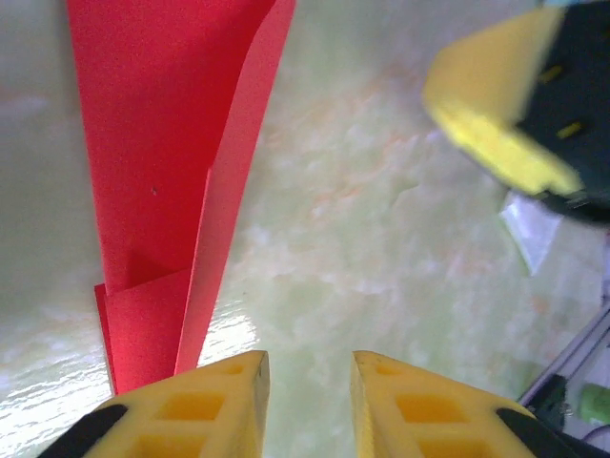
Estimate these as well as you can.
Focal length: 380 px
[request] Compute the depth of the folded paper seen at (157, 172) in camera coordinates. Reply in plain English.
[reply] The estimated depth of the folded paper seen at (157, 172) from the camera is 0.125 metres.
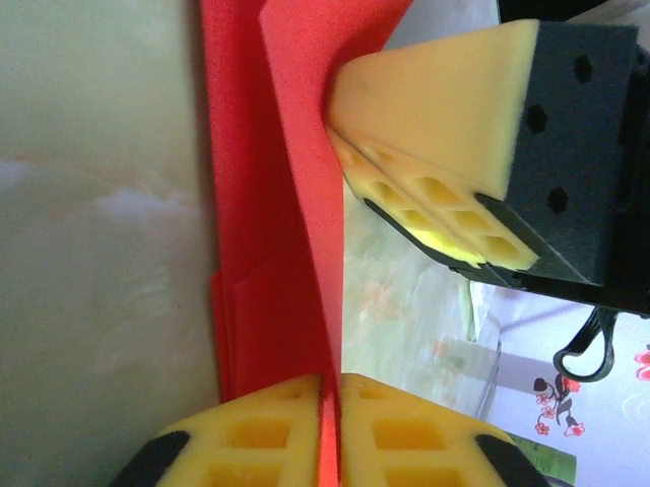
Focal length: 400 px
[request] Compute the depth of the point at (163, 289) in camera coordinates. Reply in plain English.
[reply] The estimated depth of the point at (163, 289) from the camera is 0.065 metres.
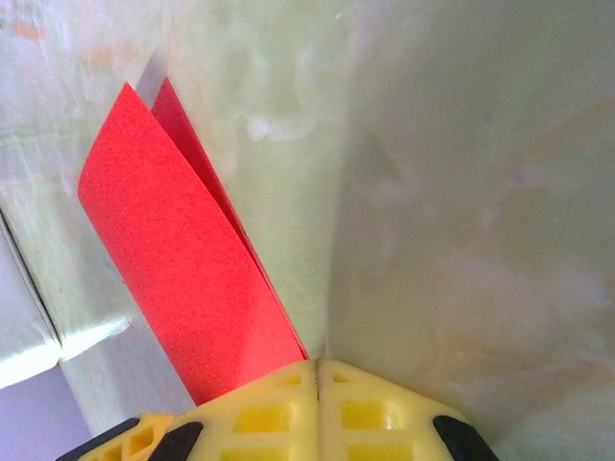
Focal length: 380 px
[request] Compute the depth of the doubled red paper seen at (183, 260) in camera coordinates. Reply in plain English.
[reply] The estimated depth of the doubled red paper seen at (183, 260) from the camera is 0.124 metres.
